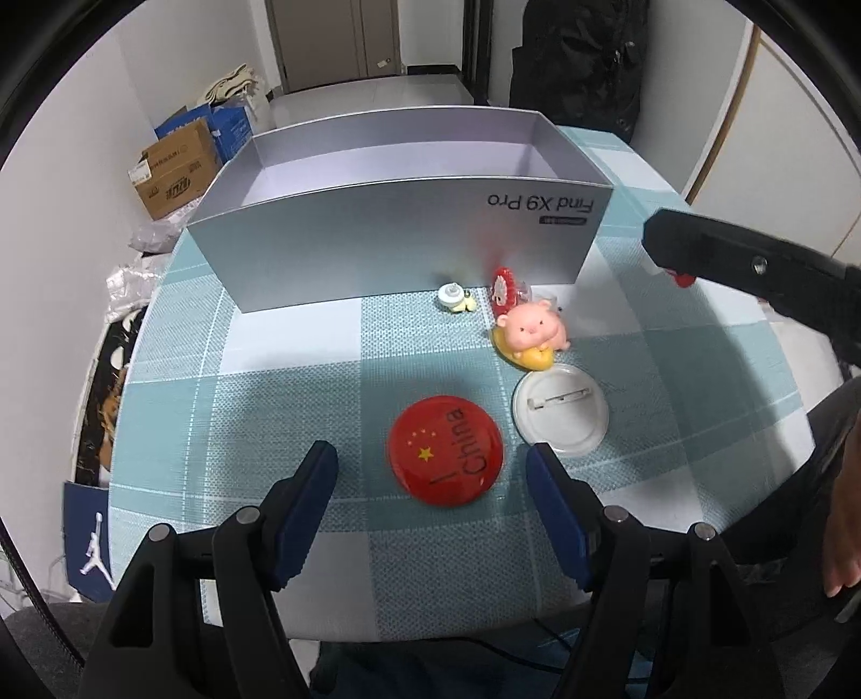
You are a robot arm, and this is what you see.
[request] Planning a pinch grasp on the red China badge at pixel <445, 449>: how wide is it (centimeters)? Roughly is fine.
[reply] Approx. 4 centimeters.
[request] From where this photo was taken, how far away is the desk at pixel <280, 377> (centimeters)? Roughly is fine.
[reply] Approx. 14 centimeters.
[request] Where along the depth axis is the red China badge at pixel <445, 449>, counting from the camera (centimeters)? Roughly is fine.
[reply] Approx. 12 centimeters.
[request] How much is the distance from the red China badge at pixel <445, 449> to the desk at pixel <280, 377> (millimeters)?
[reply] Approx. 79 millimeters.
